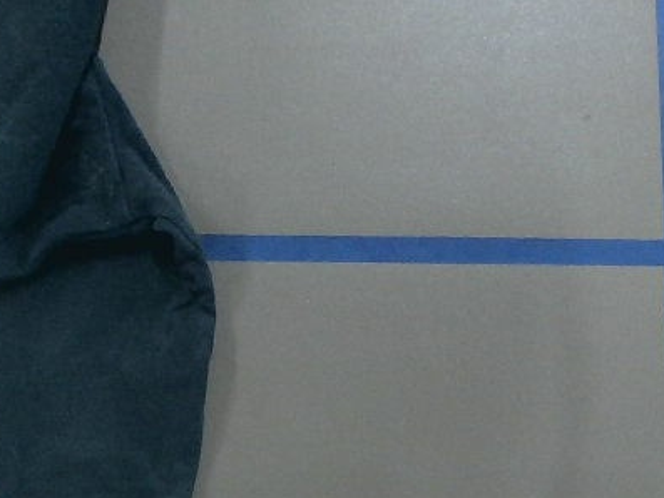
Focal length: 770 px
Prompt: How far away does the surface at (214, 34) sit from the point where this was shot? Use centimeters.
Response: 30.0 centimeters

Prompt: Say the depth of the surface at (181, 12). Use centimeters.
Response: 30.3 centimeters

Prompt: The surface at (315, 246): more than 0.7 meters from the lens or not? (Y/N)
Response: N

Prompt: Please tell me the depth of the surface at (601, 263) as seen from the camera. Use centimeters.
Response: 28.1 centimeters

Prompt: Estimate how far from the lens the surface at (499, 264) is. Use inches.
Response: 11.1 inches

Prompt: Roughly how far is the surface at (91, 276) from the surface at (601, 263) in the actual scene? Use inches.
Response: 7.3 inches

